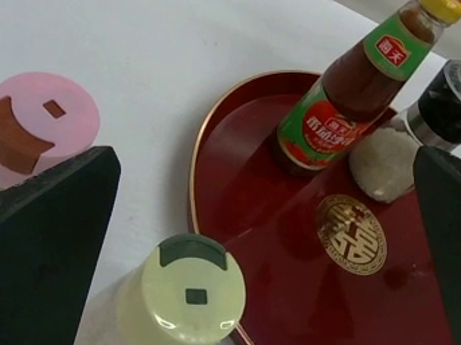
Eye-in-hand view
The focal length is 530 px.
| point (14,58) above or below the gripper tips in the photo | Above. |
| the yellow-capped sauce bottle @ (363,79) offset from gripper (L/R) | 62 millimetres to the right. |
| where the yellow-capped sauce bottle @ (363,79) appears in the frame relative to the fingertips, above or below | Above. |
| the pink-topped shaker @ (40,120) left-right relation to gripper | Left. |
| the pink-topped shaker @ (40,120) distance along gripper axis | 54 millimetres. |
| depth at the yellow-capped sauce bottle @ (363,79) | 359 millimetres. |
